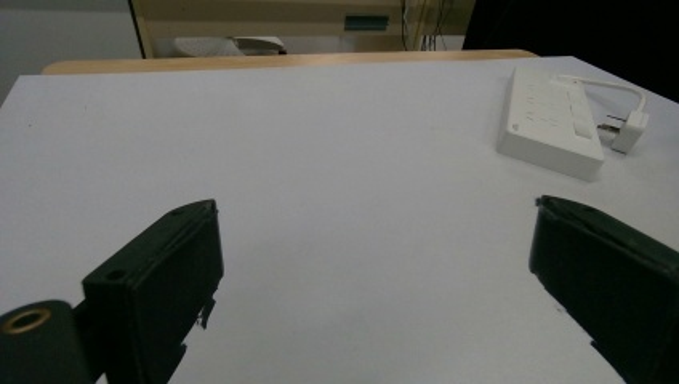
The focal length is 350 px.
Find the strip and give the pixel. Answer "can't see it" if you can't see it.

(553, 120)

